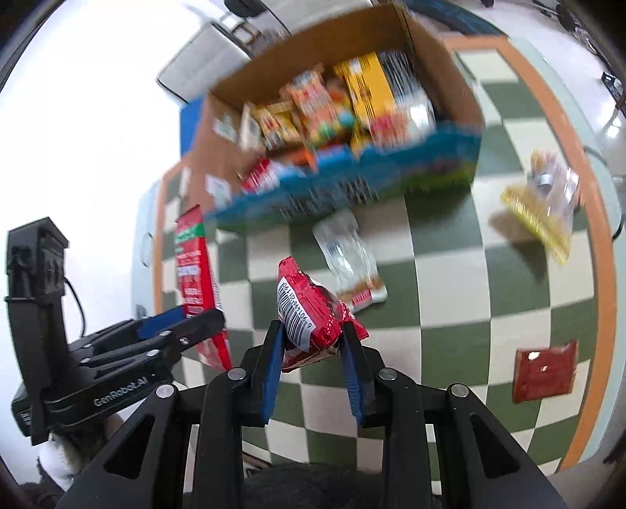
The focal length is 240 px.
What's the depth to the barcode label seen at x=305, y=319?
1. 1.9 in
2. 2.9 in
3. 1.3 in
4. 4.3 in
4

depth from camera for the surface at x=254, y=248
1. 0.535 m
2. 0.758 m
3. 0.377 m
3

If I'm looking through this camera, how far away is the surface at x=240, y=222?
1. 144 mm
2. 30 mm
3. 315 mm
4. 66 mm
3

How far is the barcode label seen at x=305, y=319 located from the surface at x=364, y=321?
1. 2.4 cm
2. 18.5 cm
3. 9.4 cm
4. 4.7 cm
2

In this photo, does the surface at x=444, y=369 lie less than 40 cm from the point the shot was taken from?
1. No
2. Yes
2

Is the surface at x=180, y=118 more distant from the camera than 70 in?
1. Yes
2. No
2

